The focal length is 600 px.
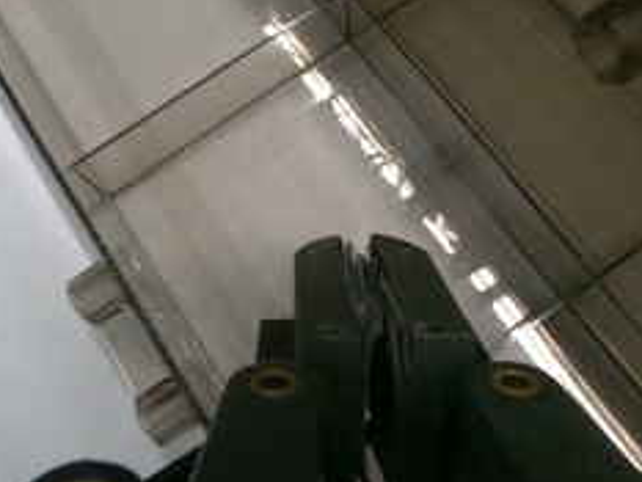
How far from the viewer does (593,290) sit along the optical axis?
0.12m

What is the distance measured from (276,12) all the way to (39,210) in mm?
70

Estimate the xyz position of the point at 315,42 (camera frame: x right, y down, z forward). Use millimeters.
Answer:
(-1, -45, 138)

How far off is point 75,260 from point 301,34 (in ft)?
0.23

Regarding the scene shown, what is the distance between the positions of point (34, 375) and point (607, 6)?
0.388ft

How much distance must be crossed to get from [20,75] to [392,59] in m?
0.09

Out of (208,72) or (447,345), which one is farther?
(208,72)

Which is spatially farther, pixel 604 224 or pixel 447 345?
pixel 604 224

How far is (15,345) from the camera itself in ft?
0.40

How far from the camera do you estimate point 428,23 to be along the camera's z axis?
0.14 meters

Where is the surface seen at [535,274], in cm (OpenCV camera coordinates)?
(4.3, 0.7, 12.1)

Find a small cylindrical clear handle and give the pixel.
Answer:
[122,348]

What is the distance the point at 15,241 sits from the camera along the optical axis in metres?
0.13

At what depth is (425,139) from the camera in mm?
130

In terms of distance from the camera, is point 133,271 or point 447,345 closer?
point 447,345

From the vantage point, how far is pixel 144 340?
0.12 metres

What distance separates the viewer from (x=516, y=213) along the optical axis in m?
0.12

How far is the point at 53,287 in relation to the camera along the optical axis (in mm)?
125
